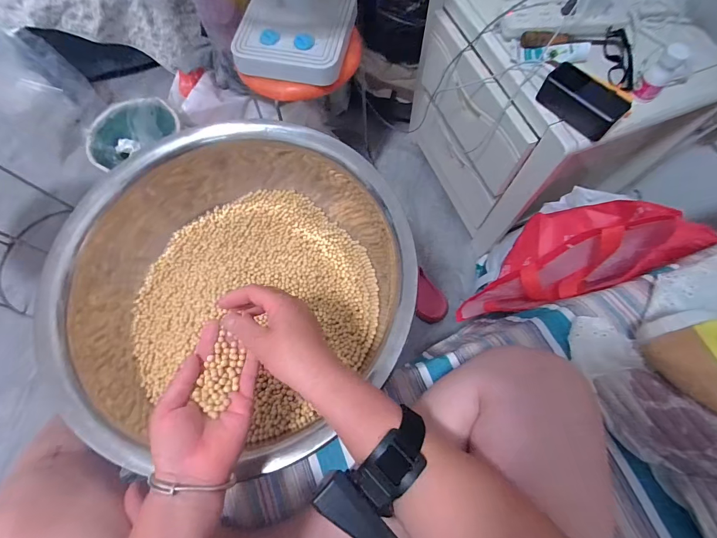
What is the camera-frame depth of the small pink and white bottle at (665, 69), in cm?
59.7
